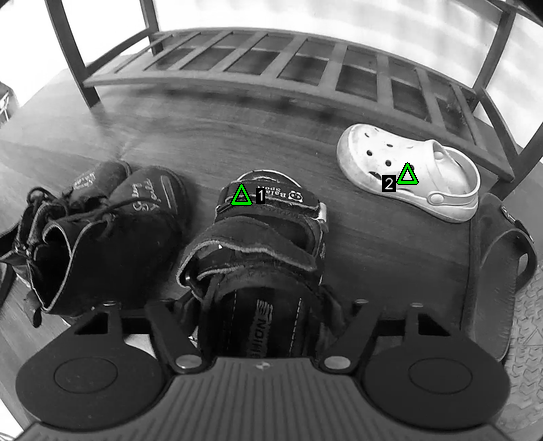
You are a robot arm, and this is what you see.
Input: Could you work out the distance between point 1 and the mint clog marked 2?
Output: 15.4 cm
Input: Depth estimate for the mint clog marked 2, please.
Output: 19.8 cm
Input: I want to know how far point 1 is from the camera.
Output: 14.6 cm
